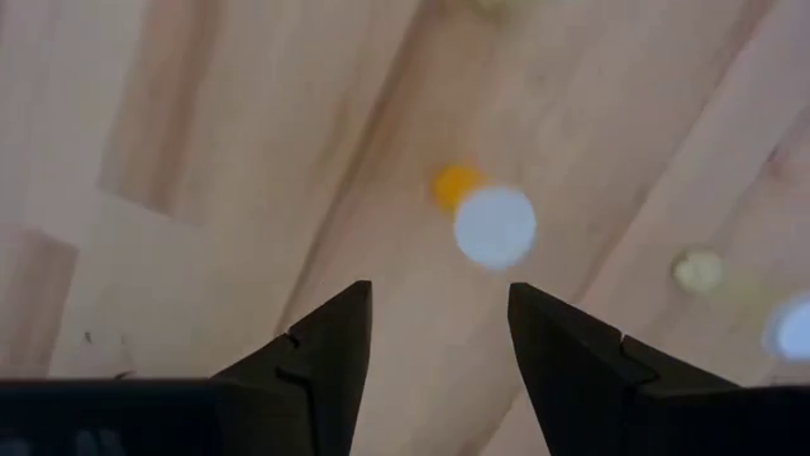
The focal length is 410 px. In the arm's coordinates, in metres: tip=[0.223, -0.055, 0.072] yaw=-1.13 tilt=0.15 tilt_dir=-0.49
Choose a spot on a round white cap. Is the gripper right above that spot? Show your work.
Round white cap: pixel (786, 340)
Spot straight below the gripper: (407, 222)
Offset right in the image ~ 0.244 m
Offset up in the image ~ -0.089 m
Image right, in the arm's axes = (cos(yaw), sin(yaw)) = (cos(-1.13), sin(-1.13)) = (0.427, -0.904)
Image up, in the arm's axes = (-sin(yaw), cos(yaw)) = (0.904, 0.427)
Move = offset right * image right + offset up * image up = 0.244 * (0.427, -0.904) + (-0.089) * (0.904, 0.427) = (0.024, -0.259) m
Goal = tip + move = (0.223, -0.055) + (0.024, -0.259) = (0.247, -0.314) m
Distance to move = sqrt(0.024**2 + (-0.259)**2) = 0.260 m
Lined up (within 0.02 m)? 0.260 >= 0.02, so no
